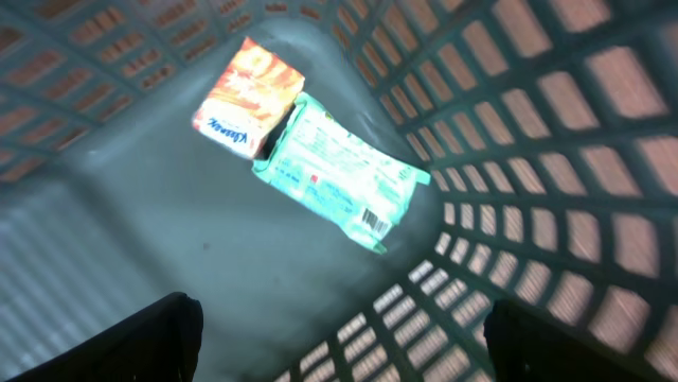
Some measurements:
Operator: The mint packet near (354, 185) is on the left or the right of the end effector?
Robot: right
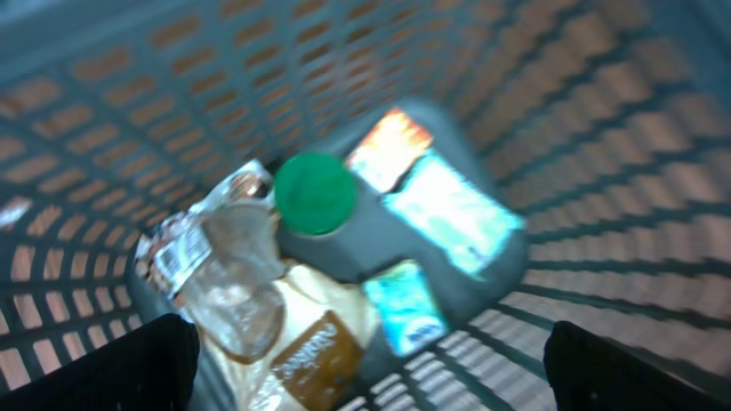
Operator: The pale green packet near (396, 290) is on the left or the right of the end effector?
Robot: right
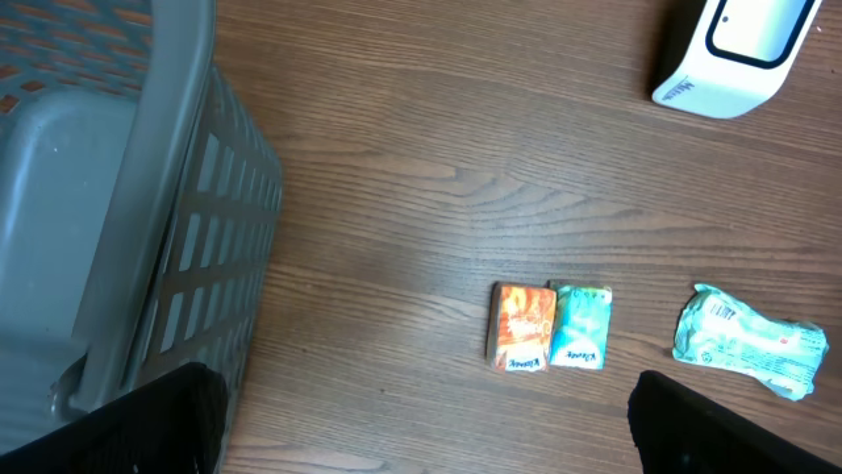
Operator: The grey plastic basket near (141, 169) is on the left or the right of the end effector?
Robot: left
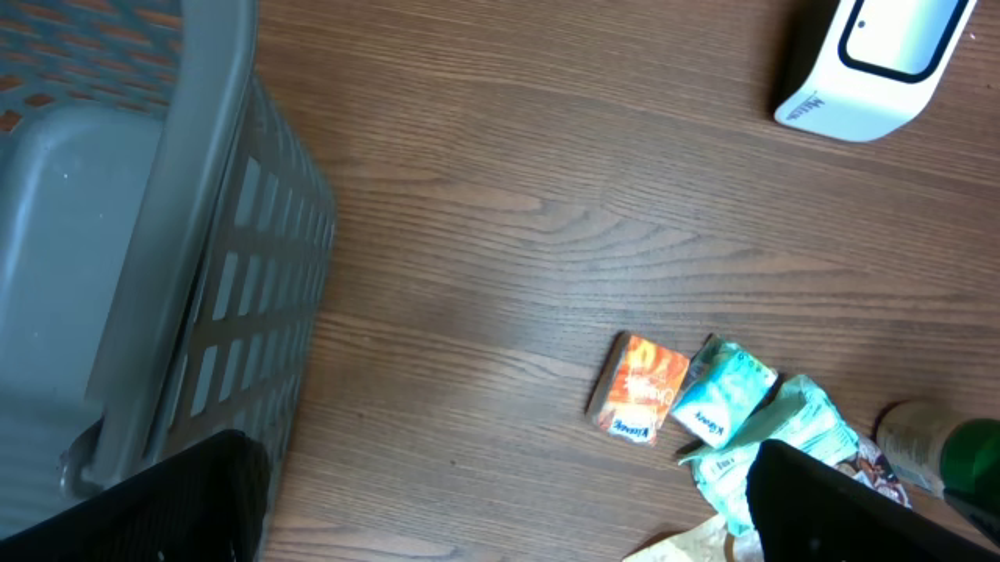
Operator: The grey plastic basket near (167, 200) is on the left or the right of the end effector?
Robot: left
